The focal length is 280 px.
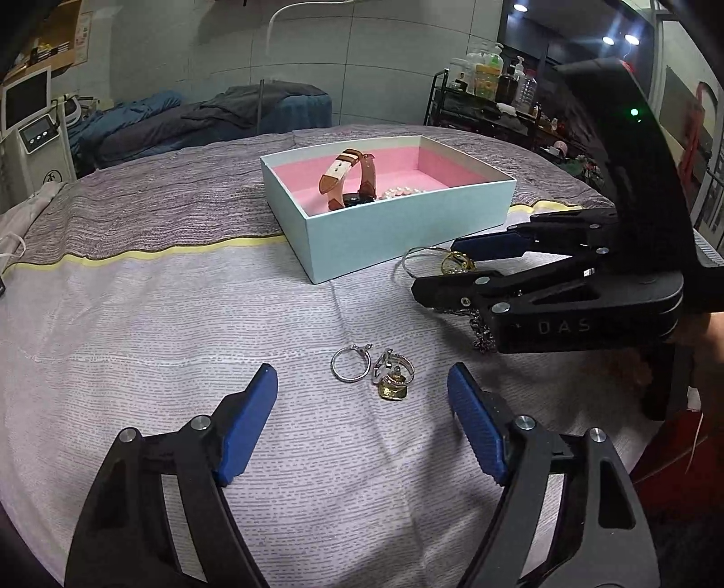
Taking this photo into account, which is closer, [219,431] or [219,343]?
[219,431]

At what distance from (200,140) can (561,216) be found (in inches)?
42.96

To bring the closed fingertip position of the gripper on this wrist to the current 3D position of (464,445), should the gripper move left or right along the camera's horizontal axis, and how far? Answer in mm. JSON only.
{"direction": "right", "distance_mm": 46}

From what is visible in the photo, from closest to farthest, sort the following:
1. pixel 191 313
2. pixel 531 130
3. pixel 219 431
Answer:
pixel 219 431 → pixel 191 313 → pixel 531 130

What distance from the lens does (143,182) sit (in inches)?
11.94

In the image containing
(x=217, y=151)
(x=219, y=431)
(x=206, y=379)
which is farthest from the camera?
(x=217, y=151)

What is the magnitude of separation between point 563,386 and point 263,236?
24.1 centimetres

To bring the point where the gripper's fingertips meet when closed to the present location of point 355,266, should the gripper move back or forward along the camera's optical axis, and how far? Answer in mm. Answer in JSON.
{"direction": "forward", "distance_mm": 55}

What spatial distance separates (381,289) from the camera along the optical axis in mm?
177

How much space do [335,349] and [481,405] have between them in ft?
0.267

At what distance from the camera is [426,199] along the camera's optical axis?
0.575 ft

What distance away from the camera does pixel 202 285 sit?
0.168 metres

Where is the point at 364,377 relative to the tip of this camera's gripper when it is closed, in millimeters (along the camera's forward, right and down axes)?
(0, 2, 7)

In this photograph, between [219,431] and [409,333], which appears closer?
[219,431]

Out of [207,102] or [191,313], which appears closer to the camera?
[191,313]

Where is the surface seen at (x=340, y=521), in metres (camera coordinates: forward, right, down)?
(0.080, -0.008, 0.088)

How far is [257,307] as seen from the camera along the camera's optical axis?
15.8 centimetres

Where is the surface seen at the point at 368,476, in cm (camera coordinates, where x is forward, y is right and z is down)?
(9.4, 0.3, 7.4)

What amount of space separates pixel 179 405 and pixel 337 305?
0.345 feet

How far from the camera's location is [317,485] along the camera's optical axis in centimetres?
9.1

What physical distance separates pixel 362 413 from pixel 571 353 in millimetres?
133

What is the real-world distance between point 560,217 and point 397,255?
12.0cm

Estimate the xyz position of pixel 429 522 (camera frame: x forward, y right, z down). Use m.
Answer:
(0.080, 0.027, 0.092)

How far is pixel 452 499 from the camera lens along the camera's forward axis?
87 mm

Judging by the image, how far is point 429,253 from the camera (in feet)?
0.674

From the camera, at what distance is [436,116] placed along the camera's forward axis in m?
0.769

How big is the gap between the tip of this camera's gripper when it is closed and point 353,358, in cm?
0.9
